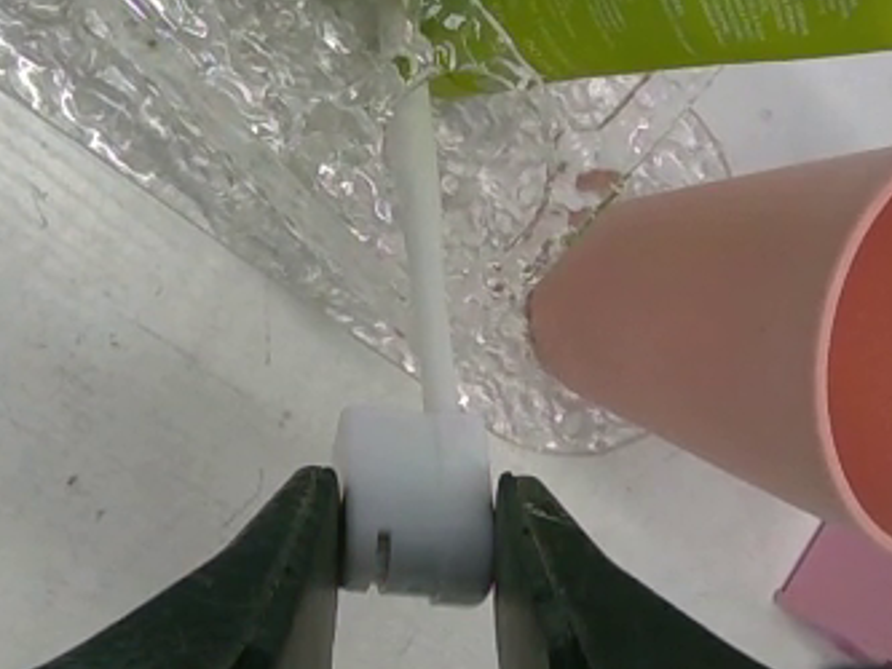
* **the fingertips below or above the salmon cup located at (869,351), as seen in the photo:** below
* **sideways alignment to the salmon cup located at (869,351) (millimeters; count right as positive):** +116
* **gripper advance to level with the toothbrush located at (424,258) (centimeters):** 5.0
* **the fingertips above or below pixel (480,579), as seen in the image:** above
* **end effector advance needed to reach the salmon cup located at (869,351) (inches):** 3.8
